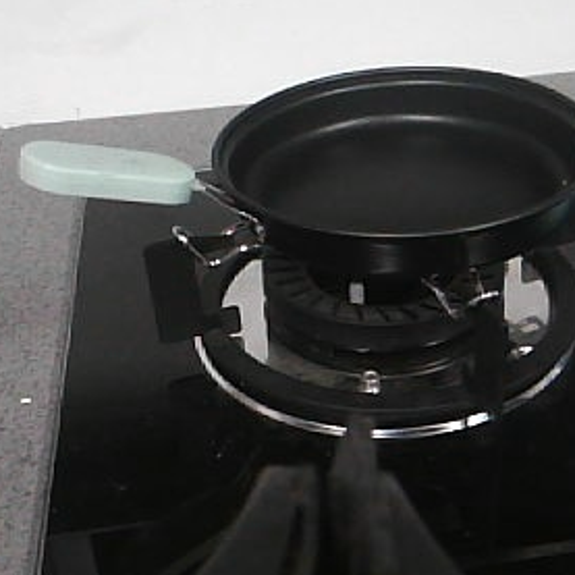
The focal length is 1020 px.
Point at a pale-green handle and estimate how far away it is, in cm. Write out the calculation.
Location: (61, 169)
Edge pixels: (18, 164), (196, 181)
Apparent size = sqrt((196 - 18)**2 + (181 - 164)**2) = 179 px
Actual size ~ 6.4 cm
Depth = focal length * actual size / apparent size = 1020 * 6.4 / 179 = 36.5 cm
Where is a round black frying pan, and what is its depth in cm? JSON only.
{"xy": [416, 171], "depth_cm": 47.6}
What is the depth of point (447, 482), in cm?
39.1
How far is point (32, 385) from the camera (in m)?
0.458
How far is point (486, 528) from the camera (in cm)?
37.1
